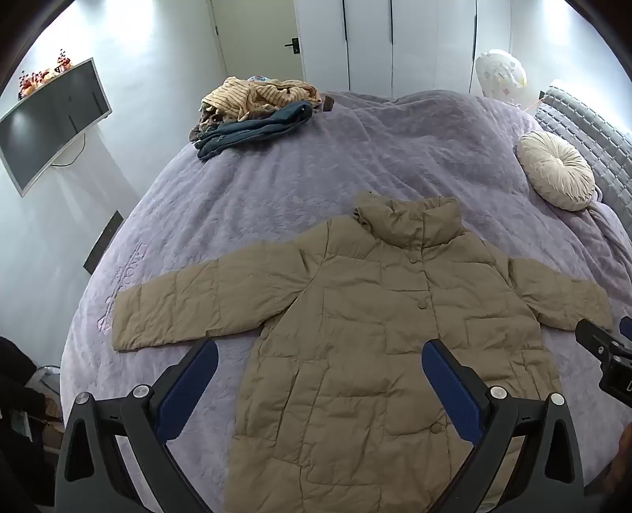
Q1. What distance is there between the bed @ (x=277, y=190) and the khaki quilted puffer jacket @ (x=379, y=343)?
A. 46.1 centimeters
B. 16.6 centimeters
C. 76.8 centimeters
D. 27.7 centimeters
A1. A

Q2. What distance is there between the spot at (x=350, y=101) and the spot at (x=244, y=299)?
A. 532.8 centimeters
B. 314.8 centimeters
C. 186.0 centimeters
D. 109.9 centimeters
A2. D

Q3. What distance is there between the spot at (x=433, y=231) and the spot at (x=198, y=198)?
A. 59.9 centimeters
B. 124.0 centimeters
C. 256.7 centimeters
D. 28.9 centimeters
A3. A

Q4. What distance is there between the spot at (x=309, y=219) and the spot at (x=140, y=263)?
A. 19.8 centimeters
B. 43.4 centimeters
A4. B

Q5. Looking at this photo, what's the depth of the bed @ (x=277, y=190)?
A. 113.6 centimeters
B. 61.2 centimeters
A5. B

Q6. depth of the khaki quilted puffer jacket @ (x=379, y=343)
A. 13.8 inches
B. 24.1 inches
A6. A

